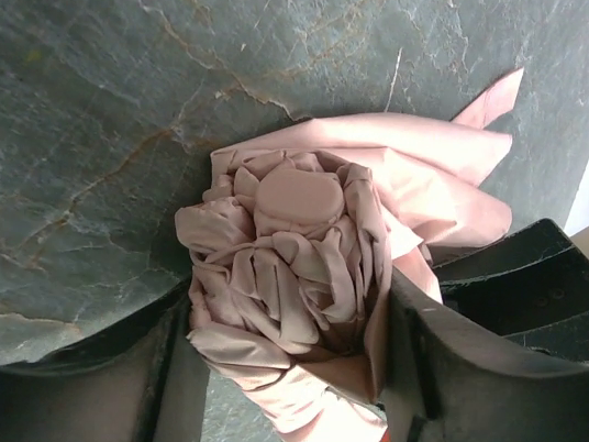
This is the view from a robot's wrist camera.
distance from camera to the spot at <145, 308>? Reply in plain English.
The spot at <145, 308> sits about 10.5 cm away.
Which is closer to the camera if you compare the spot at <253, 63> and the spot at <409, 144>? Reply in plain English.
That would be the spot at <253, 63>.
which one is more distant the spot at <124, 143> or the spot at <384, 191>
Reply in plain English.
The spot at <384, 191> is further away.
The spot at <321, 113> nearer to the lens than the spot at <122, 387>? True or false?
False
